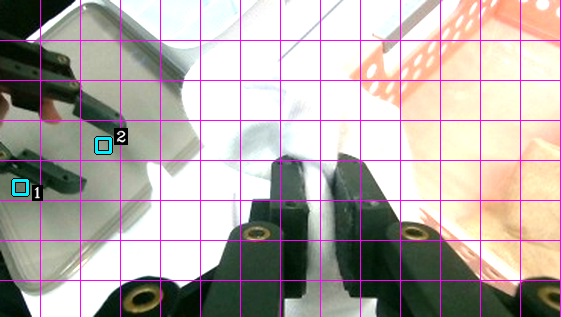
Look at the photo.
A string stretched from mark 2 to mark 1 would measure 10 centimeters.
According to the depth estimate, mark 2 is 34 centimeters from the camera.
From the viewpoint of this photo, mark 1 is 34 centimeters away.
